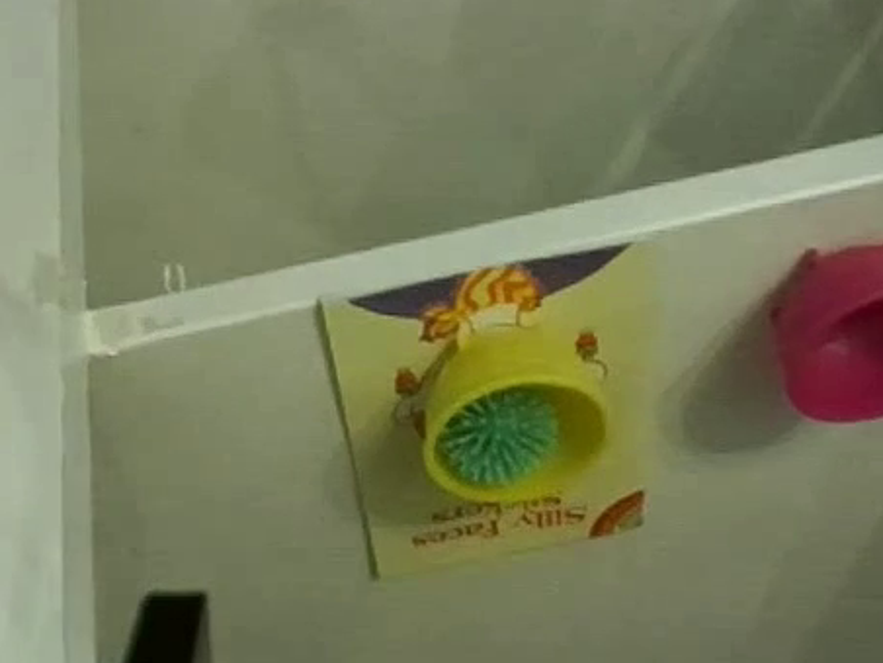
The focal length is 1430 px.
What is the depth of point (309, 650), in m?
0.577
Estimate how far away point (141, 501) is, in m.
0.494
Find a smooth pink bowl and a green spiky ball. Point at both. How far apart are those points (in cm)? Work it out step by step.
Smooth pink bowl: at (876, 317), depth ≈ 44.7 cm
Green spiky ball: at (503, 431), depth ≈ 44.1 cm
Offset across the image ≈ 12.2 cm
Depth offset = 44.7 − 44.1 = 0.6 cm
Straight-line distance = √(offset across the image² + depth offset²) = √(12.2² + 0.6²) = 12.2 cm
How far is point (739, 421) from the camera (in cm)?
50.5
